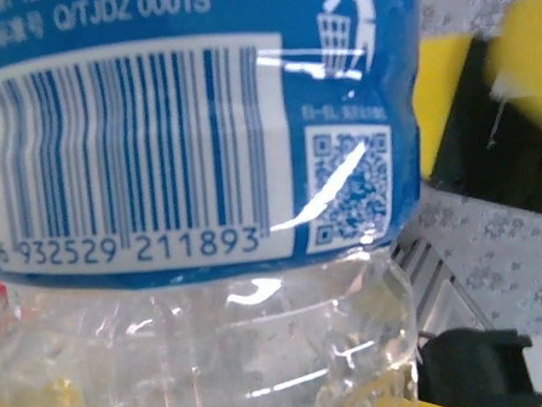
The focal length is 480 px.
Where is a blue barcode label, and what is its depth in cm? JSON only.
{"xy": [142, 156], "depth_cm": 6.0}
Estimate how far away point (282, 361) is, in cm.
6.8
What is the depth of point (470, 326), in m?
0.655
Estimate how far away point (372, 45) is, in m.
0.064
